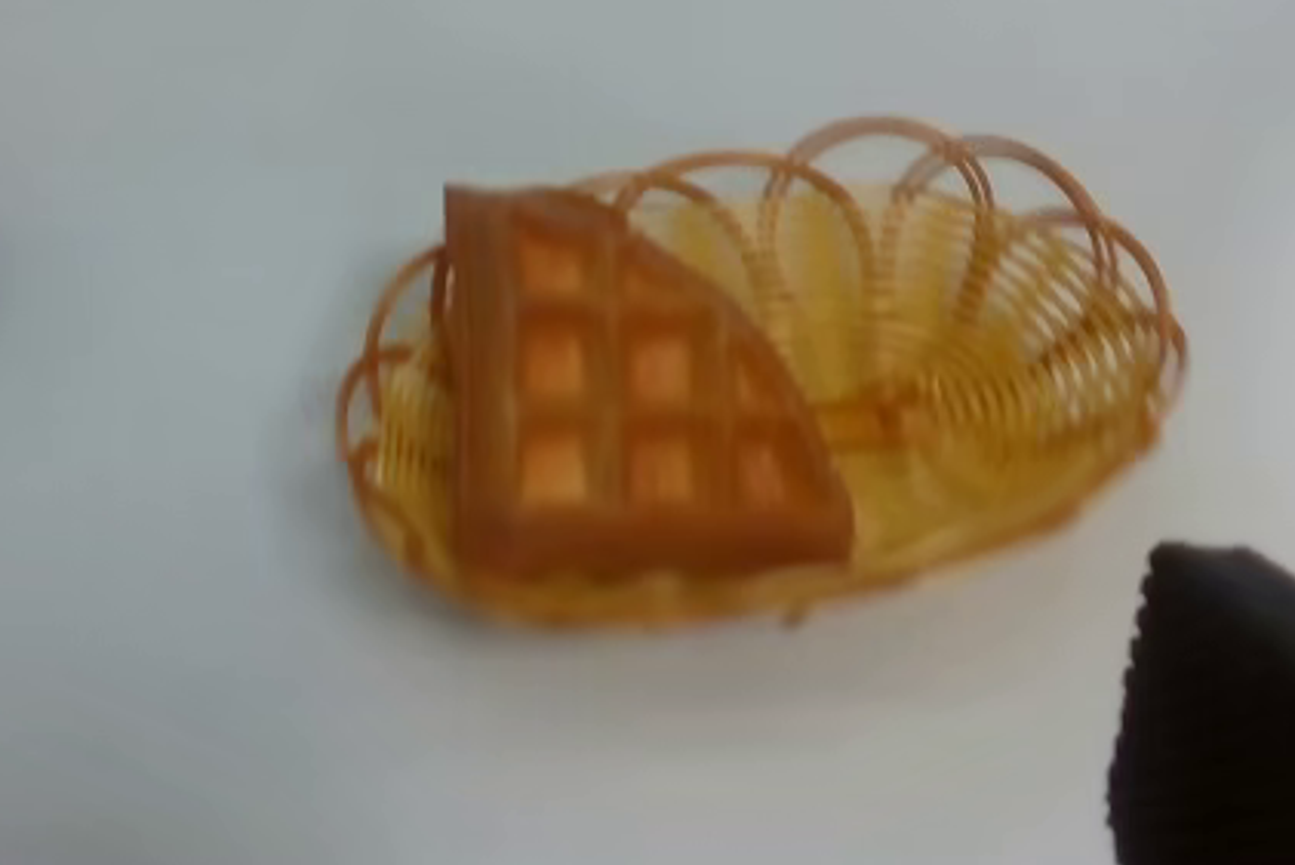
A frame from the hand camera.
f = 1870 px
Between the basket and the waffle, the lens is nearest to the waffle.
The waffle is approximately 7 cm in width.
